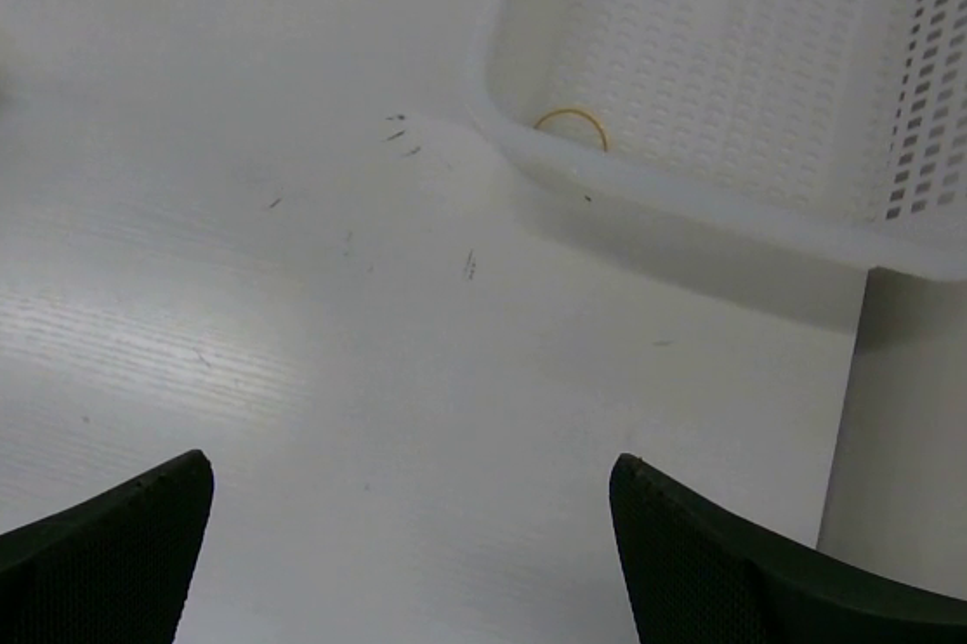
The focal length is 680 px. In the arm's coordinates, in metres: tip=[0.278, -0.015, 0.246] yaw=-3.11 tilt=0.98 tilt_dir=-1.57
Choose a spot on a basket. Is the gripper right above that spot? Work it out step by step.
Basket: at (785, 108)
Spot straight below the gripper: (407, 462)
Gap right in the image ≈ 0.223 m
Gap up in the image ≈ 0.209 m
Image right, in the arm's axes = (cos(yaw), sin(yaw)) = (cos(-3.11), sin(-3.11)) = (-1.000, -0.032)
Image up, in the arm's axes = (-sin(yaw), cos(yaw)) = (0.032, -1.000)
Move = gap right × image right + gap up × image up = 0.223 × (-1.000, -0.032) + 0.209 × (0.032, -1.000) = (-0.216, -0.216) m
Target = tip + move = (0.278, -0.015) + (-0.216, -0.216) = (0.062, -0.231) m
Distance to move = √((-0.216)² + (-0.216)²) = 0.305 m
Lined up (within 0.02 m)? 0.305 ≥ 0.02, so no
